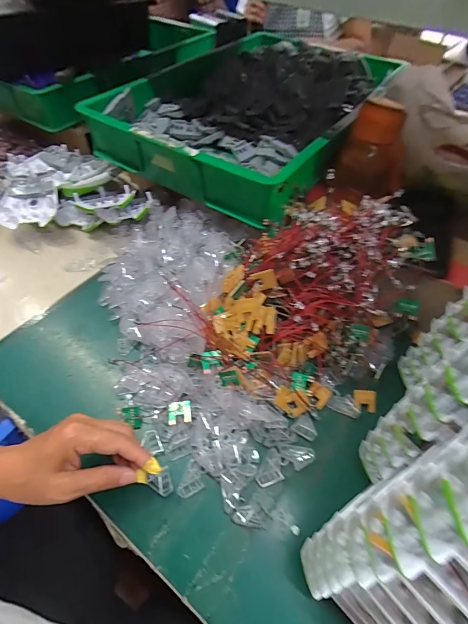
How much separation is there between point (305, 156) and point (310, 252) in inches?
5.32

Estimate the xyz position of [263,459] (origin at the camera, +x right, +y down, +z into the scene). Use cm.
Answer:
(3.2, 16.2, 34.9)

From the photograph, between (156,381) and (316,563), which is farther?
(156,381)

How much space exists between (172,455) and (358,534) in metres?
0.21

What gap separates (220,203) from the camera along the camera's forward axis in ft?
1.55

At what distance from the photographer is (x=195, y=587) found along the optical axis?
0.948 ft

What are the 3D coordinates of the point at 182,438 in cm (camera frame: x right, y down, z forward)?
(-5.9, 14.3, 36.0)

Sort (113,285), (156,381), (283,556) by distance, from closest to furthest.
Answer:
1. (283,556)
2. (156,381)
3. (113,285)

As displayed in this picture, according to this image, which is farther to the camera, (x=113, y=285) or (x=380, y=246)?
(x=113, y=285)

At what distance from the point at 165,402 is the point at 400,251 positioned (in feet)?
1.11

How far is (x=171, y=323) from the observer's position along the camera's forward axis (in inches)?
15.04

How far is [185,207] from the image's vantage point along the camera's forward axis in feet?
1.73

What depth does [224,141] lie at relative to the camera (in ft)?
1.81

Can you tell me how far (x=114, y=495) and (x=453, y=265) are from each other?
0.48 metres

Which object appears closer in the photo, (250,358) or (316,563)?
(316,563)

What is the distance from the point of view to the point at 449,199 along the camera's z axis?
461 millimetres

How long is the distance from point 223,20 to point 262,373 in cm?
100.1

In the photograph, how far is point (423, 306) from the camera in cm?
42.1

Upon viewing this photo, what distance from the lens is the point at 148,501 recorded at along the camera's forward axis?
1.073 feet

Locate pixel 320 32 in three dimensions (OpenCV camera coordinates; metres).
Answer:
(0.293, -0.949, 1.080)

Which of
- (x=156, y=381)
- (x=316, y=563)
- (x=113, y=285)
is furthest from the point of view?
(x=113, y=285)

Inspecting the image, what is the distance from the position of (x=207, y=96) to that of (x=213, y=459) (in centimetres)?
61.6

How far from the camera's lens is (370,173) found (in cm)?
46.2
